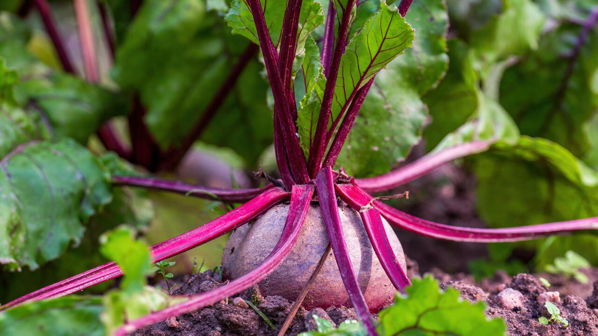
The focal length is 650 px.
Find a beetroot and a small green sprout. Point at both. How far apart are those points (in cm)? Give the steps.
Beetroot: at (308, 259), depth ≈ 31.2 cm
Small green sprout: at (570, 266), depth ≈ 41.4 cm
Gap across the image ≈ 16.8 cm
Depth gap = 41.4 - 31.2 = 10.2 cm
Distance = √(gap across the image² + depth gap²) = √(16.8² + 10.2²) = 19.7 cm
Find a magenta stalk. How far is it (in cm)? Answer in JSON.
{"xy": [245, 280], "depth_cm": 27.3}
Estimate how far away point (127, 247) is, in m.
0.232
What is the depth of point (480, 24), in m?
0.501
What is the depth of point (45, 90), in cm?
47.6
